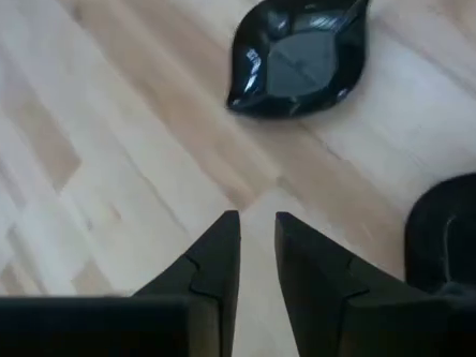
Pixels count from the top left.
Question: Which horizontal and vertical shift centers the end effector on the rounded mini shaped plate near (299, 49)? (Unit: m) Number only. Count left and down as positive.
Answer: -0.037, -0.047

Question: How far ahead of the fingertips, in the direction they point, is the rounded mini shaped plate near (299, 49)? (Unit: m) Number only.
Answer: 0.139

